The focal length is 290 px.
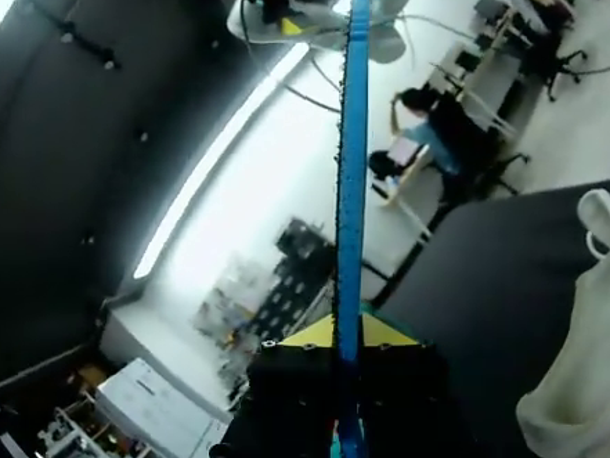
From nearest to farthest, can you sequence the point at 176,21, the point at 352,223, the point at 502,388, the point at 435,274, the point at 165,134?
the point at 352,223 → the point at 502,388 → the point at 435,274 → the point at 176,21 → the point at 165,134

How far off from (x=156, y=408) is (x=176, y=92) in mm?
3371

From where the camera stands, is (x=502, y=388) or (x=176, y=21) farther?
(x=176, y=21)

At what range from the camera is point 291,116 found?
10.646ft

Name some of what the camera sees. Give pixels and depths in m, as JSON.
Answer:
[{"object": "blue-edged insole", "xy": [350, 213], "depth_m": 0.089}]

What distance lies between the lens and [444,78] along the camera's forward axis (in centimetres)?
277.3

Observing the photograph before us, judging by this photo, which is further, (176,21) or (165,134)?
(165,134)

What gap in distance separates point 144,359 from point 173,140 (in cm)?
258.3

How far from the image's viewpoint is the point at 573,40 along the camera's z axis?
169.0 cm

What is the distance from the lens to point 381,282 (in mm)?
3181

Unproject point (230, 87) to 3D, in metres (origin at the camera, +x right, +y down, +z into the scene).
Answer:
(-0.909, -1.583, 3.009)

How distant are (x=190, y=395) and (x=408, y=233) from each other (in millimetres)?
3159

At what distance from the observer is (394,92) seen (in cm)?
309.3

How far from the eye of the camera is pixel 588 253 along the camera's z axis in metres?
0.236

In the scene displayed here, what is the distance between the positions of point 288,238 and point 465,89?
2408 mm

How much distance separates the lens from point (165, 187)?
3.138 meters

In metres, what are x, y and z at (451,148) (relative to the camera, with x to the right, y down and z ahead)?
(1.091, -0.598, 1.934)

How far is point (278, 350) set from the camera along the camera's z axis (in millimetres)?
85
